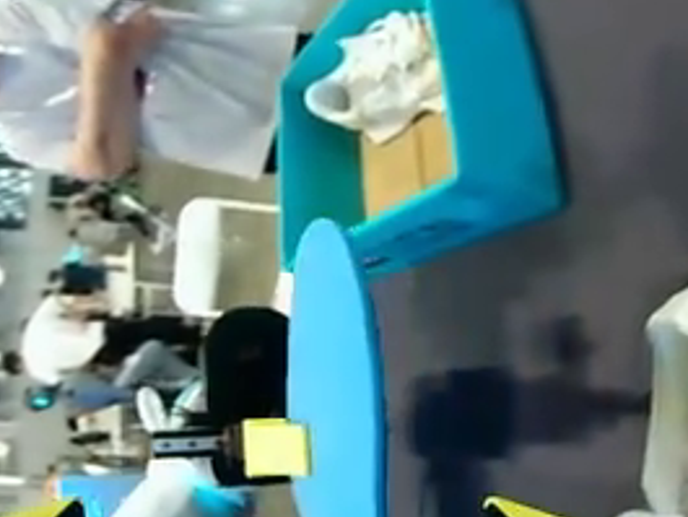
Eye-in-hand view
- Give the depth of the point at [242, 245] relative to the camera.
(a) 349 centimeters
(b) 76 centimeters
(c) 163 centimeters
- (a)
- Could you work out the distance between the point at [110, 401] and the point at [299, 3]?
(a) 283 centimeters
(b) 478 centimeters
- (a)
- Is the point at [299, 3] more distant from the camera than 600 centimeters?
(a) Yes
(b) No
- (b)
- What is the depth value of the point at [382, 3]?
(a) 61 centimeters
(b) 35 centimeters
(c) 20 centimeters
(d) 11 centimeters
- (a)
